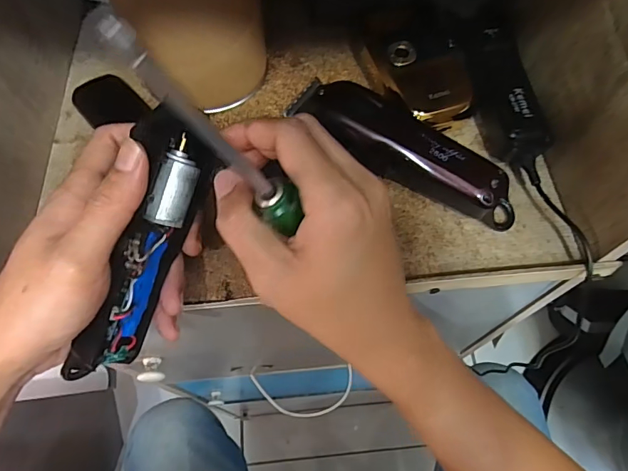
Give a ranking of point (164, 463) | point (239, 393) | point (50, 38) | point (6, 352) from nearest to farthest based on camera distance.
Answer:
point (6, 352), point (50, 38), point (164, 463), point (239, 393)

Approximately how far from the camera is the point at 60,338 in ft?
0.750

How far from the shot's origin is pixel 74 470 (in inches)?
35.07

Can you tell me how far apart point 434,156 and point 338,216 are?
11.9 centimetres

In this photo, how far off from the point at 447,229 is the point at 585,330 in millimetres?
904

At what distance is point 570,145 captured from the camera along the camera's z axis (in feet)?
0.985

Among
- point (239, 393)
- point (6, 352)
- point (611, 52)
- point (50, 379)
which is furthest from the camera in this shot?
point (50, 379)

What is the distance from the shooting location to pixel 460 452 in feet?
0.851

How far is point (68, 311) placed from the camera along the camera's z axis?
8.71 inches

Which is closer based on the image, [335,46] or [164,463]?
[335,46]

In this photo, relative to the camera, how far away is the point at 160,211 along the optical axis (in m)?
0.248

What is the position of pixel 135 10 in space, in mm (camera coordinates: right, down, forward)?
(-112, -142, 282)

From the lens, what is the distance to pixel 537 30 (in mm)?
333

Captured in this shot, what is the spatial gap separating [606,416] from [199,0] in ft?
3.681

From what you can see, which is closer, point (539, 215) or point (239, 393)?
point (539, 215)

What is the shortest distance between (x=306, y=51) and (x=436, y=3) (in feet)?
0.376

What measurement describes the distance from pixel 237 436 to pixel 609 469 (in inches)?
32.86

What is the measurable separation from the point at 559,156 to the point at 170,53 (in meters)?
0.286

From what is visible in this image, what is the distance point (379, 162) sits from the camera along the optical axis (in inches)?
12.28

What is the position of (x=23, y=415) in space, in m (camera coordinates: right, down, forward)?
(-0.578, 0.358, 0.909)

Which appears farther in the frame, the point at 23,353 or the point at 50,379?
the point at 50,379

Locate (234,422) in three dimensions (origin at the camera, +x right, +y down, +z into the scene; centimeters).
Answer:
(-18.8, 44.8, 107.2)

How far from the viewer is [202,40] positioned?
11.88 inches
